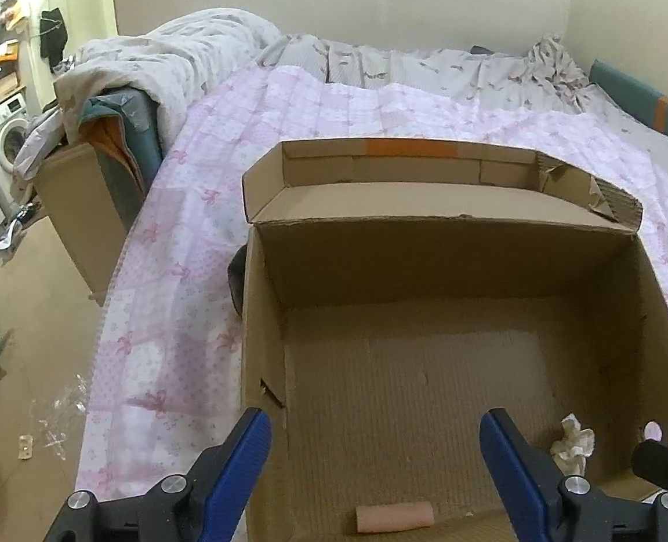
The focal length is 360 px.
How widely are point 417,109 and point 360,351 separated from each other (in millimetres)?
596

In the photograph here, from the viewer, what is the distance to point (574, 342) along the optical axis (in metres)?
0.27

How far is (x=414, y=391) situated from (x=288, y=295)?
0.12m

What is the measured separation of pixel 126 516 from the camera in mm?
61

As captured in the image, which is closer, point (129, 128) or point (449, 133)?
point (129, 128)

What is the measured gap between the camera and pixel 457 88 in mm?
908

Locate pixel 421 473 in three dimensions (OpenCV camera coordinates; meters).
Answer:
(0.058, 0.139, 0.211)

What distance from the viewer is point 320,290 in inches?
10.44

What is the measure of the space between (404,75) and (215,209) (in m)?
0.73

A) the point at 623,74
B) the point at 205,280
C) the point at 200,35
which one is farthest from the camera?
the point at 623,74

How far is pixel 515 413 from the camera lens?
0.765 ft

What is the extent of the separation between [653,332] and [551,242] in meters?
0.11

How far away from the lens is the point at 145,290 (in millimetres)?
337

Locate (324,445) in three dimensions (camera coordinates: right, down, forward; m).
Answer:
(-0.009, 0.121, 0.228)

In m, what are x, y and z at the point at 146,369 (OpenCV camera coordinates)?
(-0.167, 0.080, 0.275)

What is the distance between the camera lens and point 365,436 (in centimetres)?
23.1

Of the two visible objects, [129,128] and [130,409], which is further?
[129,128]

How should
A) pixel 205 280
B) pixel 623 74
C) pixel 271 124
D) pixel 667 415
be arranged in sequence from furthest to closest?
pixel 623 74 → pixel 271 124 → pixel 205 280 → pixel 667 415

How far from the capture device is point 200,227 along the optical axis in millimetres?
391

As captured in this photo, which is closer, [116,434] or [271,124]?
[116,434]

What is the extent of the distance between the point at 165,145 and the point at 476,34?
1560 mm

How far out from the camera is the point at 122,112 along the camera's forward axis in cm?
36.2

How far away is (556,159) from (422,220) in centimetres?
24.3
